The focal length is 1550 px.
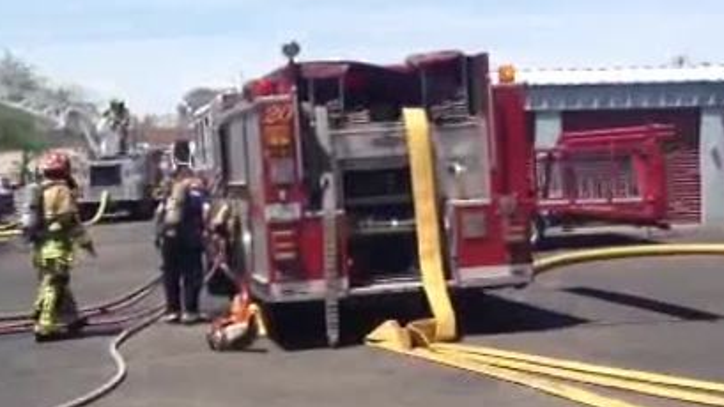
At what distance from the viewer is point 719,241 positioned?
27448mm

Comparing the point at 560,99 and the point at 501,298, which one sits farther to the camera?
the point at 560,99

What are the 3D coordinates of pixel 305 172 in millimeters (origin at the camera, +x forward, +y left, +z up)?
(13609, 498, 272)

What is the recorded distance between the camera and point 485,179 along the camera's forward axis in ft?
45.7

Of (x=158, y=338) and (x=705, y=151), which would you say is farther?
(x=705, y=151)

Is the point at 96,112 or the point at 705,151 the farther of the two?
the point at 96,112

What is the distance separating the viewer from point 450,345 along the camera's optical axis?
12.6 metres

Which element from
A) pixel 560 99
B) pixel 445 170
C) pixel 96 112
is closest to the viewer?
pixel 445 170

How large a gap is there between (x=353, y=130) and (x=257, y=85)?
0.96m

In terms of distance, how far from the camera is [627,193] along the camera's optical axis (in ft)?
81.1

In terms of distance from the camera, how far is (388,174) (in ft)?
46.2

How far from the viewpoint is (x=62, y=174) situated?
49.0 feet

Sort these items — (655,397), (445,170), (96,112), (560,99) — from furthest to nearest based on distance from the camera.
1. (96,112)
2. (560,99)
3. (445,170)
4. (655,397)

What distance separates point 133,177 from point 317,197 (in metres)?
32.7

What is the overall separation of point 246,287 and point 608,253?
311 inches

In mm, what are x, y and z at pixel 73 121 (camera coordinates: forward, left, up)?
(54044, 10124, 2890)

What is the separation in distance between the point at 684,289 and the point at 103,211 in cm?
2981

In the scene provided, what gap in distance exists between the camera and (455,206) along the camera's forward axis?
542 inches

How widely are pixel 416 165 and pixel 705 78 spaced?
850 inches

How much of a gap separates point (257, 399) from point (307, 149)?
3632 mm

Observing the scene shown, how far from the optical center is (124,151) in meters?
48.5

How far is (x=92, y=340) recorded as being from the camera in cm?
1473

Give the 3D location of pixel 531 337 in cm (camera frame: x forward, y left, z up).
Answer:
(1340, -146, -115)
